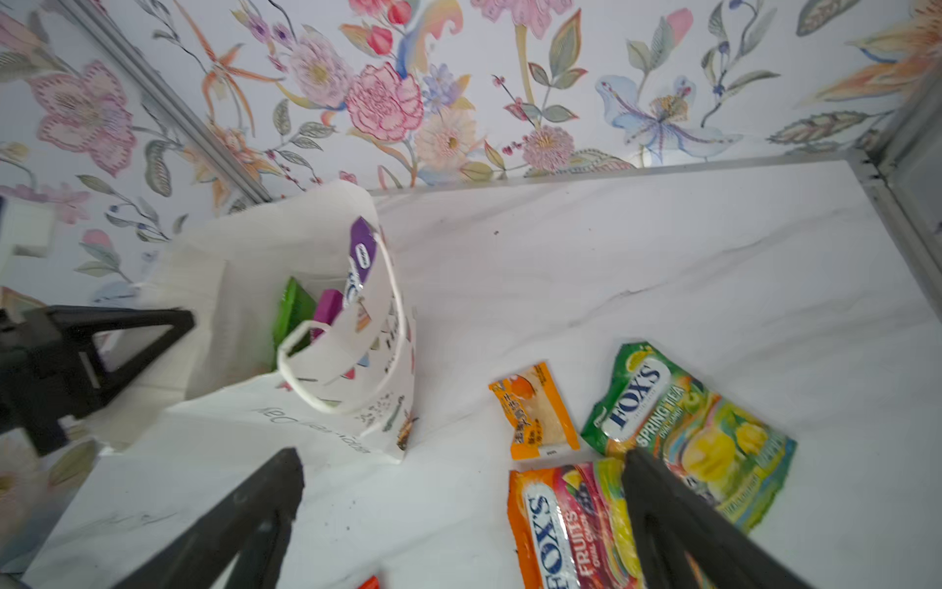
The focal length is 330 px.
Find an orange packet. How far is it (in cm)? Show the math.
Location: (528, 395)
Endpoints: (509, 422), (564, 404)
Size in the image = √((564 − 509)² + (422 − 404)²) = 58 px
True size ≈ 6.7 cm
Depth = focal length × true size ÷ size in the image = 330 × 6.7 ÷ 58 = 38.1 cm
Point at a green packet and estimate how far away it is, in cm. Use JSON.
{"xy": [659, 412], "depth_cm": 33.9}
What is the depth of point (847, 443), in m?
0.310
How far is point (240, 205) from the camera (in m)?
0.838
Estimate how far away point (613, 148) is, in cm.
58.4
